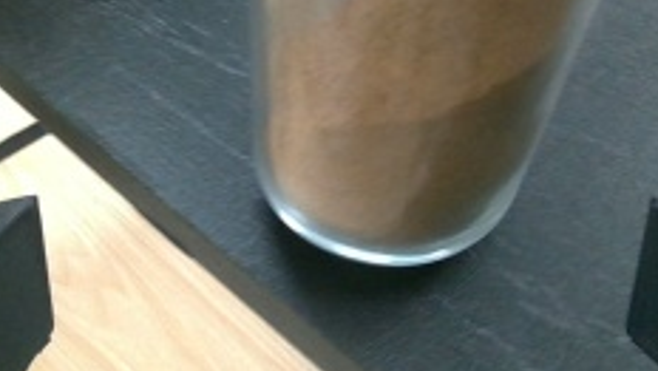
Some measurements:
1. What's the camera depth reading for the brown jar located at column 435, row 80 in millimetres? Leave out the unit.
98
2. What is the depth value of the surface at column 157, row 174 in millimetres? Leave out the unit.
150
3. Give me the depth of the surface at column 401, row 106. Answer in millimetres. Leave out the unit.
102
4. For this image, is the surface at column 157, row 92 less than 300 millimetres away from the camera? Yes or no?
Yes.
5. How far is the surface at column 134, row 253 from me, looking through this camera in millimetres? Leave out the unit.
380
6. the depth at the surface at column 143, row 165 in millimetres? Leave out the unit.
151
